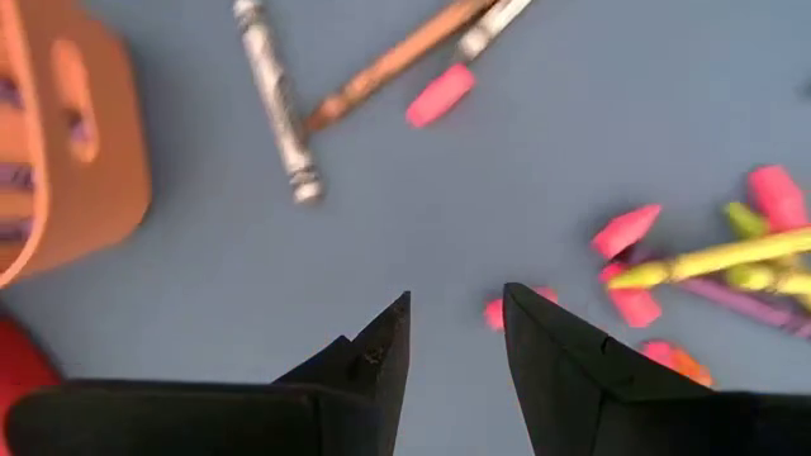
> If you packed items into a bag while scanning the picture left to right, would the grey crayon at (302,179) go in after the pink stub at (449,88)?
no
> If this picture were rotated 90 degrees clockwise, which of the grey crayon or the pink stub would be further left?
the grey crayon
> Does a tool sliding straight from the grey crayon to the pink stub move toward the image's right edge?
yes
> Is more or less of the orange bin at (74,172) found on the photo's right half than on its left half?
less
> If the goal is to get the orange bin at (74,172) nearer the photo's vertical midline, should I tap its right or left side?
left
